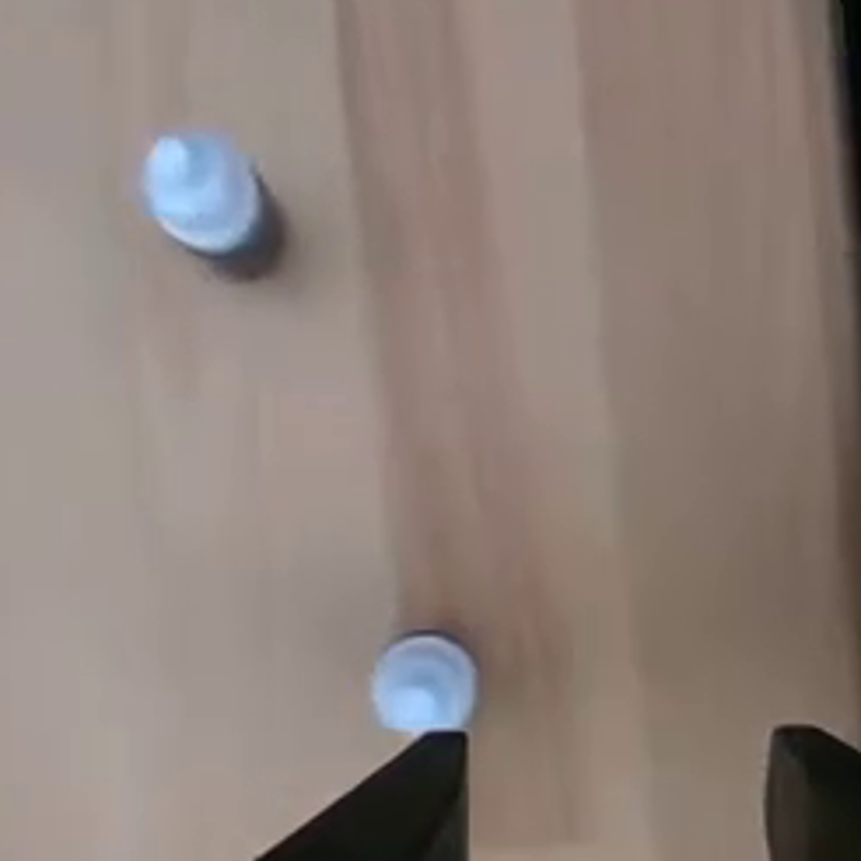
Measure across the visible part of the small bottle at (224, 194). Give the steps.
Real span ≈ 1.8 cm
Edges: (179, 240), (250, 169)
Span in the image = √((250 - 179)² + (240 - 169)²) = 100 px
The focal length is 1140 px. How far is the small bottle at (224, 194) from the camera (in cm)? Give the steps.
Distance from the camera = focal length × real span / span in the image = 1140 × 1.8 / 100 = 20.5 cm
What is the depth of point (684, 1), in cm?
23.1
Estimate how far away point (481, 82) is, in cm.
23.0
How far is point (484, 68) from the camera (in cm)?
23.0
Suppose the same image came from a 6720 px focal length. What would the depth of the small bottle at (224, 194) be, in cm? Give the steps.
Distance from the camera = focal length × real span / span in the image = 6720 × 1.8 / 100 = 121.0 cm
